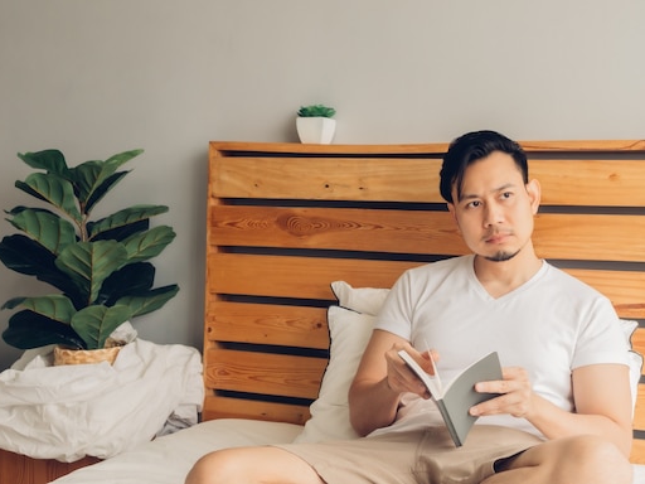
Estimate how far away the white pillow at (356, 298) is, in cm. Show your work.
Edge pixels: (330, 286), (387, 295)
Real size ≈ 16.4 cm
Size in pixels = √((387 − 330)² + (295 − 286)²) = 58 px
Focal length ≈ 720 px
Depth = focal length × real size / size in pixels = 720 × 16.4 / 58 = 203.6 cm
